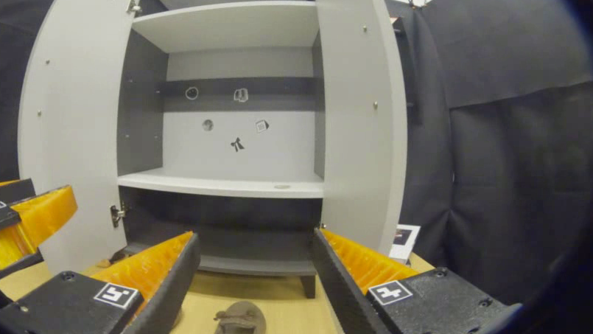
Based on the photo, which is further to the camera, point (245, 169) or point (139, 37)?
point (245, 169)

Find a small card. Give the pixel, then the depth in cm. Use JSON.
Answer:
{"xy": [402, 242], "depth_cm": 61.5}

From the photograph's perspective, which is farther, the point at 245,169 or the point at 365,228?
the point at 245,169

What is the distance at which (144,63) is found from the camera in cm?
49.0

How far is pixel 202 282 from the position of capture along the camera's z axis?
51.5 centimetres

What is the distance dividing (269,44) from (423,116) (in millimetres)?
791

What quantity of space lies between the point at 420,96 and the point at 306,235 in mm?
876

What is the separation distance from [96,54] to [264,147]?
531 millimetres

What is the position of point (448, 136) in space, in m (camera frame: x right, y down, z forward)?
(0.774, -0.140, 0.992)

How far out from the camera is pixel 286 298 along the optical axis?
1.585ft

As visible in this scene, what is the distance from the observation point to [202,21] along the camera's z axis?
0.444 meters

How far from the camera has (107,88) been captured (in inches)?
13.97

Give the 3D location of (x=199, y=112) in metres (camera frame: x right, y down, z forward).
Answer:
(-0.297, -0.189, 0.666)

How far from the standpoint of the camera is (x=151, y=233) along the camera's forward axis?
529mm

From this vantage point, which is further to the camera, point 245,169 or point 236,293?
point 245,169

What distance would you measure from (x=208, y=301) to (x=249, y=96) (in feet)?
2.108

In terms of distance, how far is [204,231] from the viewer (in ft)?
1.977

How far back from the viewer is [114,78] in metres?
0.375
